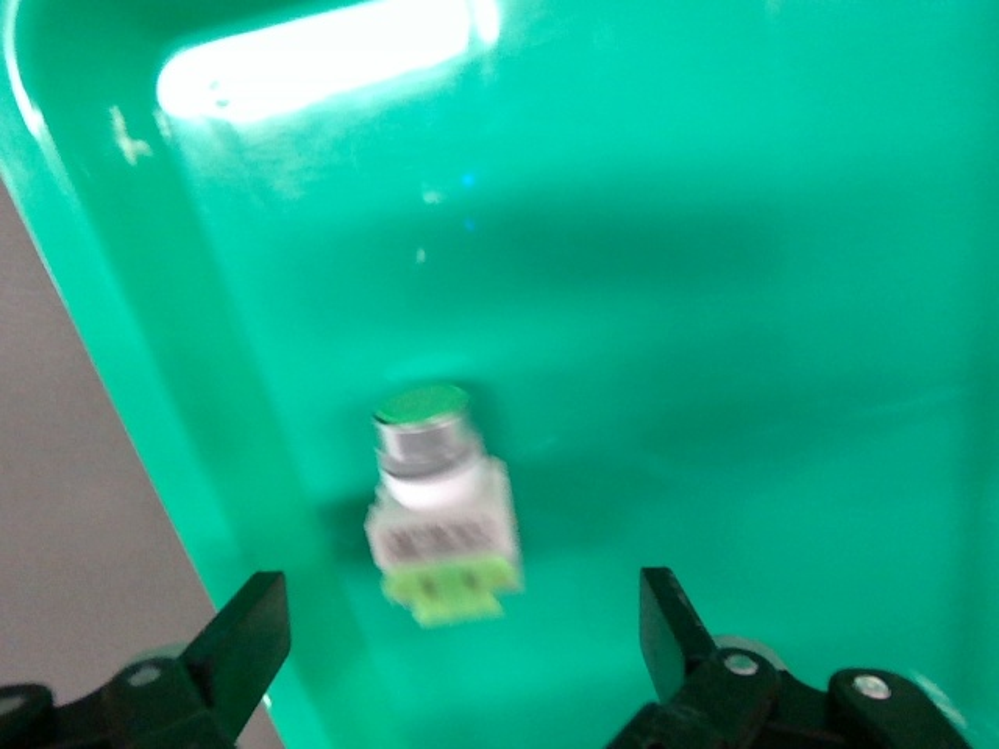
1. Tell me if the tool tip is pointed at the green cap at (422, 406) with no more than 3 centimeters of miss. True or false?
false
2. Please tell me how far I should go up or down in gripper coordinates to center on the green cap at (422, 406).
5.5 centimeters up
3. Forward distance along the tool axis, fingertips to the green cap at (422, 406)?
0.8 centimeters
